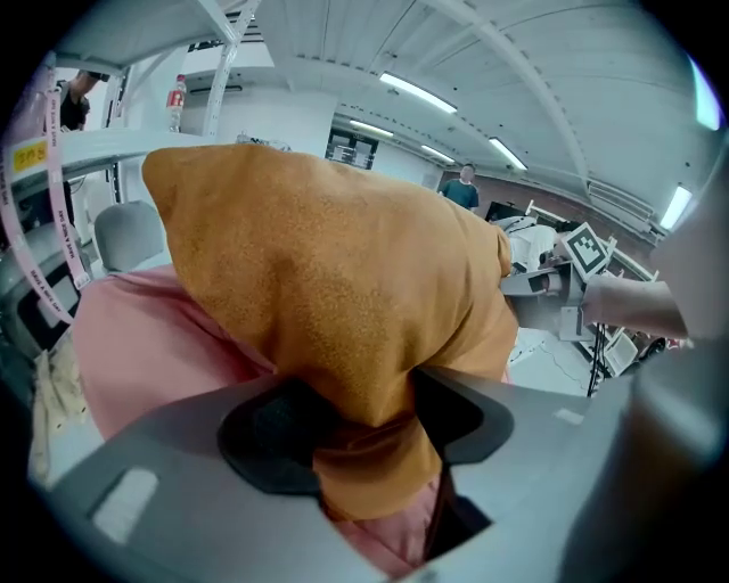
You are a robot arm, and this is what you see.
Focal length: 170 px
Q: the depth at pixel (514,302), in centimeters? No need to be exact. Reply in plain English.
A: From the viewpoint of this photo, pixel (514,302) is 20 centimeters away.
